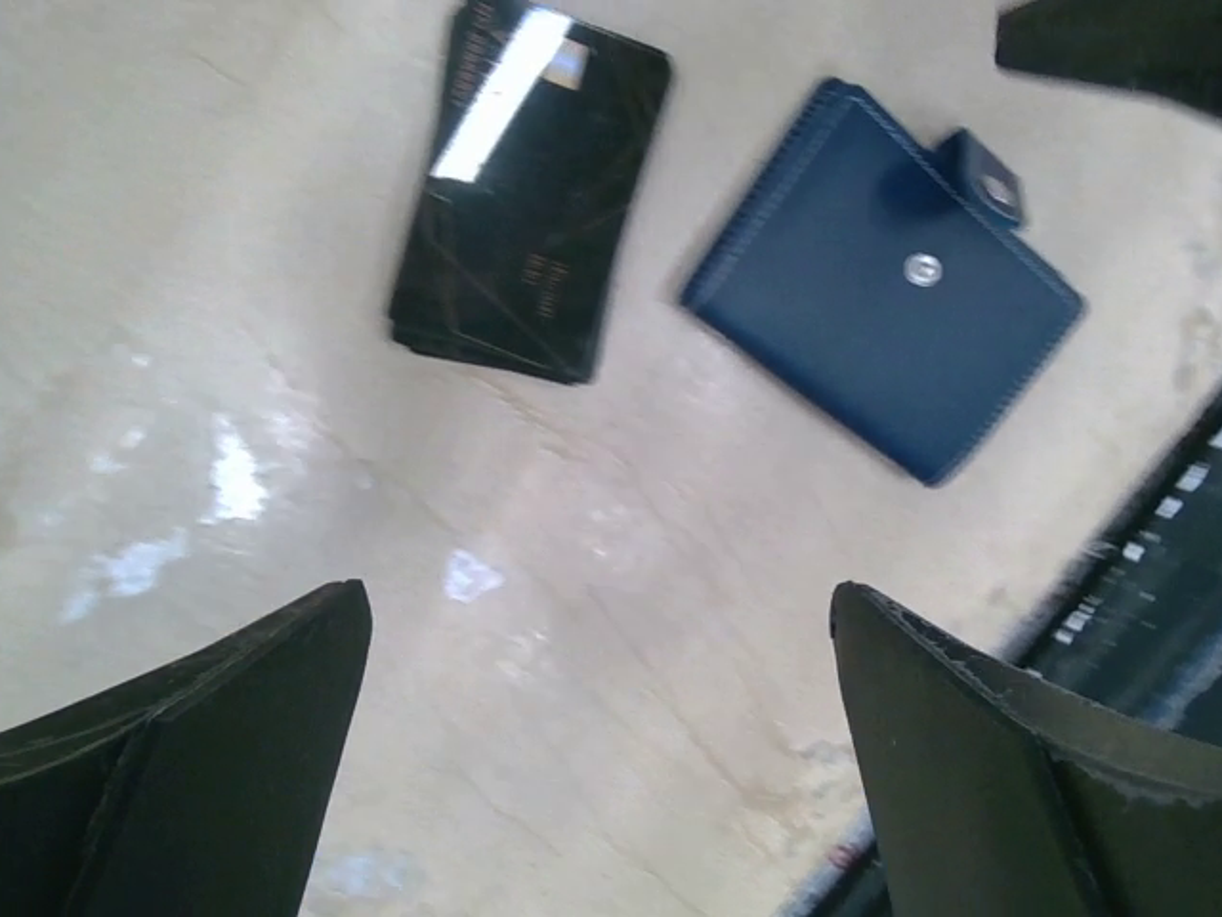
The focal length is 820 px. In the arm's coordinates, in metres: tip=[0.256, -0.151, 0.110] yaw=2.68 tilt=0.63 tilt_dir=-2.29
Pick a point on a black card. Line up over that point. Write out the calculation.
Black card: pixel (552, 85)
Going straight down, the gripper lands at: (547, 469)
Gap right in the picture ≈ 0.001 m
Gap up in the picture ≈ 0.103 m
Picture right, in the arm's axes = (cos(yaw), sin(yaw)) = (cos(2.68), sin(2.68)) = (-0.895, 0.445)
Picture up, in the arm's axes = (-sin(yaw), cos(yaw)) = (-0.445, -0.895)
Move = gap right * picture right + gap up * picture up = 0.001 * (-0.895, 0.445) + 0.103 * (-0.445, -0.895) = (-0.047, -0.092) m
Target = tip + move = (0.256, -0.151) + (-0.047, -0.092) = (0.209, -0.243) m
Length of the move = sqrt((-0.047)^2 + (-0.092)^2) = 0.103 m
Lined up before moving (within 0.02 m)? 0.103 >= 0.02, so no
